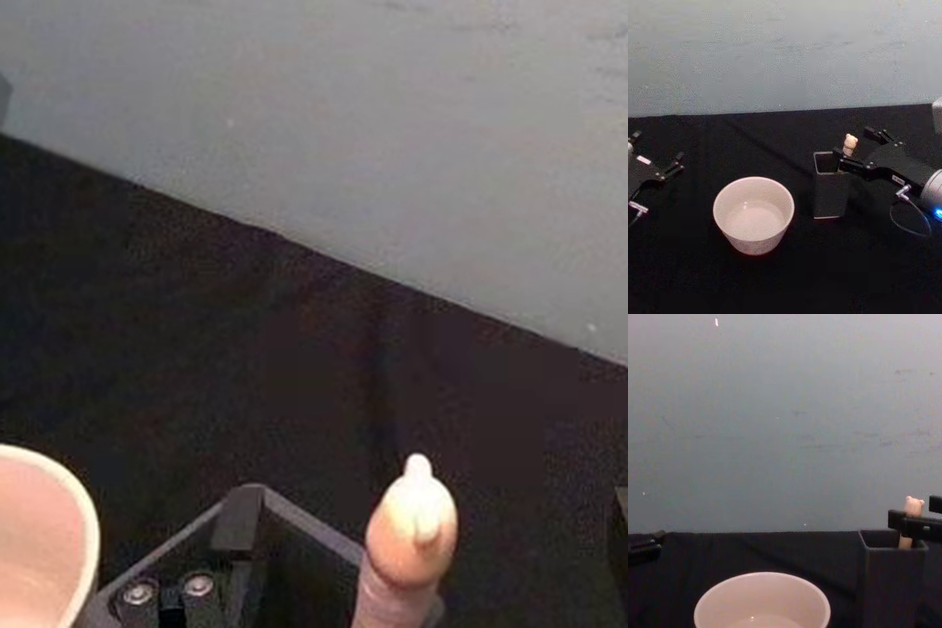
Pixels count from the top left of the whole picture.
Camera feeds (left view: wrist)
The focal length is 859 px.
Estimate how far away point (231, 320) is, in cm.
52.0
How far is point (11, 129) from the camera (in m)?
0.82
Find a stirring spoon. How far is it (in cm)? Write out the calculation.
Location: (401, 589)
Endpoints: (360, 572), (439, 588)
Apparent size = √((439 - 360)² + (588 - 572)²) = 81 px
True size ≈ 1.6 cm
Depth = focal length × true size / apparent size = 859 × 1.6 / 81 = 17.0 cm
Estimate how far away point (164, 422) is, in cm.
43.8
